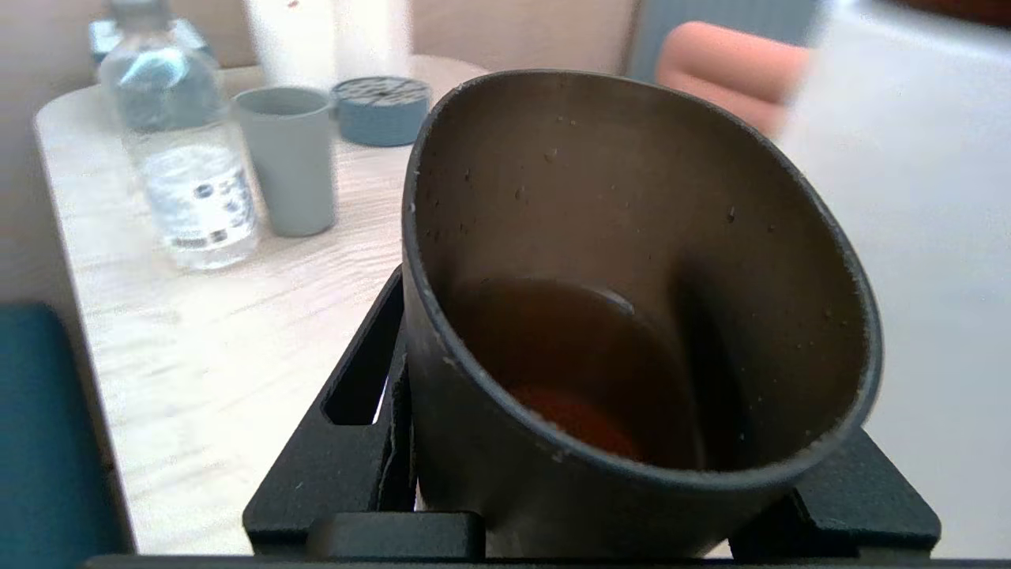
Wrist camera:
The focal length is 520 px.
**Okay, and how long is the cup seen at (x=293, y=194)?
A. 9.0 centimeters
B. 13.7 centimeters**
B

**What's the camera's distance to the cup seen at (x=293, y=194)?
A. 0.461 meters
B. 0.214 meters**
A

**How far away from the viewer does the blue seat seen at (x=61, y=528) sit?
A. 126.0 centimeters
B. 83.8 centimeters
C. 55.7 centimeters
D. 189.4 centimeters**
C

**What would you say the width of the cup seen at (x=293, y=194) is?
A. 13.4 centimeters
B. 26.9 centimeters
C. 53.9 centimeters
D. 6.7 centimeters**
D

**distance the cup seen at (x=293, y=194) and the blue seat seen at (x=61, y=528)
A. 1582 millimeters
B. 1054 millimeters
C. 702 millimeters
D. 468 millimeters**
D

